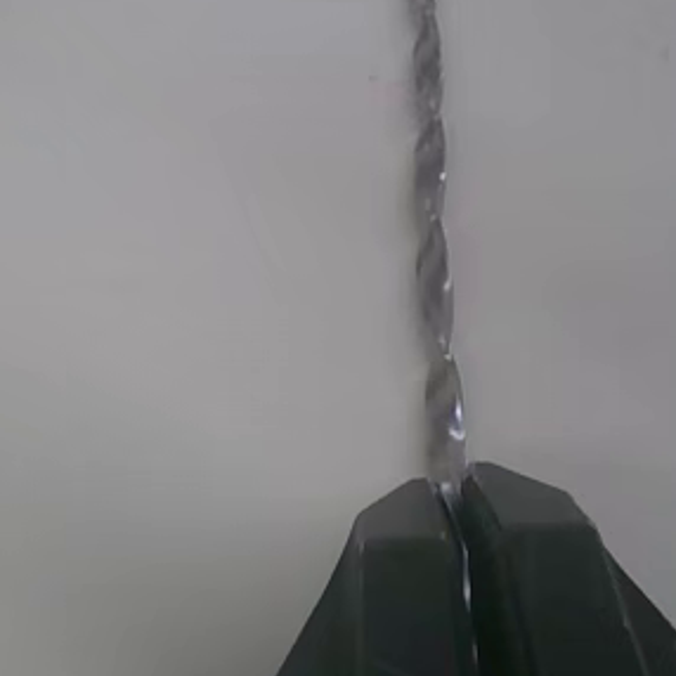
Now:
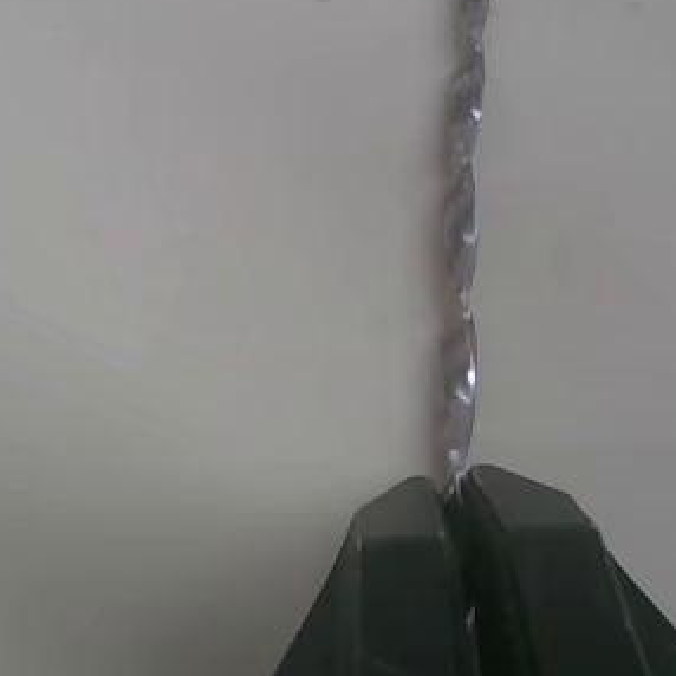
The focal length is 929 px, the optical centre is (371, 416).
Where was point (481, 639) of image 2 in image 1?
on the gripper
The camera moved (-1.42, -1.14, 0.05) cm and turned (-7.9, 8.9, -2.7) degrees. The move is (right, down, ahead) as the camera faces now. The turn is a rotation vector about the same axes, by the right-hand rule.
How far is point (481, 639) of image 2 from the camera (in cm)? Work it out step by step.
Match in image 1: it moves with the camera, so can't triangulate
Depth ≈ 8.1 cm
